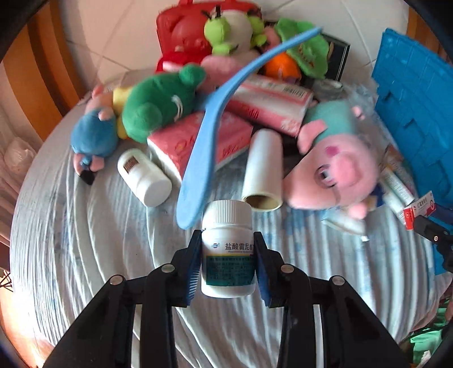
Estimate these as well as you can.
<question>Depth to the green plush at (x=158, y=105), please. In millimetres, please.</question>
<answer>171 mm</answer>
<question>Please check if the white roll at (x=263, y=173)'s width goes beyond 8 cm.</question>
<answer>No</answer>
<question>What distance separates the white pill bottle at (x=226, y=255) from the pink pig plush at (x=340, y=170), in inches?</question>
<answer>5 in</answer>
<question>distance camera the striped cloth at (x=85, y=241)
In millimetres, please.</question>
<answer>176 mm</answer>
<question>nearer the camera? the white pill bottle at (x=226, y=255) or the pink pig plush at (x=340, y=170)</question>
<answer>The white pill bottle</answer>
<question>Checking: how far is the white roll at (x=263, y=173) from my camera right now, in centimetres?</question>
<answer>19 cm</answer>
